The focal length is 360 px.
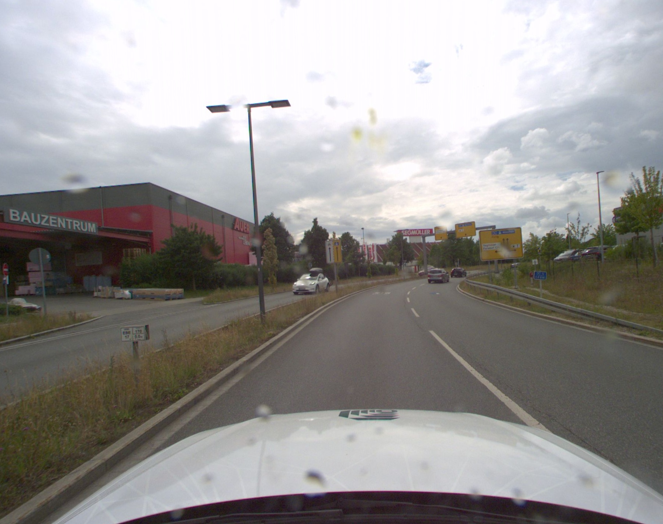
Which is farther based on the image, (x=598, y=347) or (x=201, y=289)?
(x=201, y=289)

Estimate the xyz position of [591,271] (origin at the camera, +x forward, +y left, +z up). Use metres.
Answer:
(17.97, -14.02, -0.49)

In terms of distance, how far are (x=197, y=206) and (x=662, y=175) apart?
48092 mm

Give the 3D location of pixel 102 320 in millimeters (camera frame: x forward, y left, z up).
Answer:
(15458, 9229, -2374)

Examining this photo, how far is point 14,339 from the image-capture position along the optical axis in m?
10.4

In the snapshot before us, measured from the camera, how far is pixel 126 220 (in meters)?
40.3

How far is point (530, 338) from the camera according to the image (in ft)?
25.1

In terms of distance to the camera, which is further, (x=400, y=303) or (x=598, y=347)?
(x=400, y=303)

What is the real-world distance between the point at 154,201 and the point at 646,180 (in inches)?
1660

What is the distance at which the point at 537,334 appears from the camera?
8037 mm

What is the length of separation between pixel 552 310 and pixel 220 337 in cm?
1069

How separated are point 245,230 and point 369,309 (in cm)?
5330

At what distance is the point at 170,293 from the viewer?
2831 centimetres

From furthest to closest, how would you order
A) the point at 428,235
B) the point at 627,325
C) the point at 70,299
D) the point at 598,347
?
the point at 428,235
the point at 70,299
the point at 627,325
the point at 598,347

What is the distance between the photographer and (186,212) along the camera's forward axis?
47.3 m

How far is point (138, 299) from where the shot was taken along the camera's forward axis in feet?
94.9

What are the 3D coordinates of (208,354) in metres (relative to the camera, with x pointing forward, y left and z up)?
(6.85, 2.25, -1.72)

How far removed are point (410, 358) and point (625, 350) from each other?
407 centimetres

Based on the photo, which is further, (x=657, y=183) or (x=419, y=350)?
(x=657, y=183)

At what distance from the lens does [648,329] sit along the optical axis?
7.32 meters

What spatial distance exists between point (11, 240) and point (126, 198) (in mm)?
10145

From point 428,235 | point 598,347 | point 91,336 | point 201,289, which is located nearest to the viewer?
point 598,347

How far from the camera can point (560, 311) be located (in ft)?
36.2
